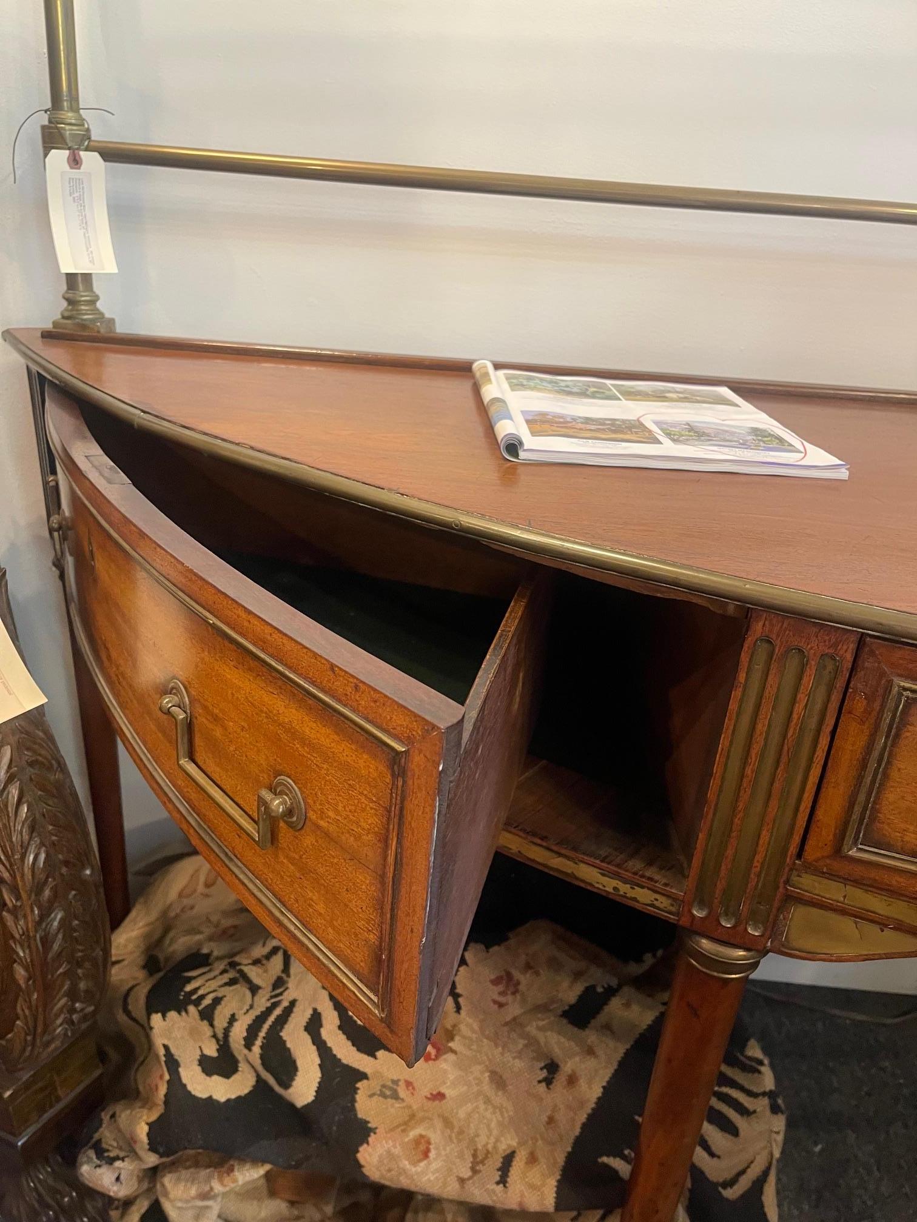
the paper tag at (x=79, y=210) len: 0.119 metres
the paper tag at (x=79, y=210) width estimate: 0.055 metres
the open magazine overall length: 0.289 metres
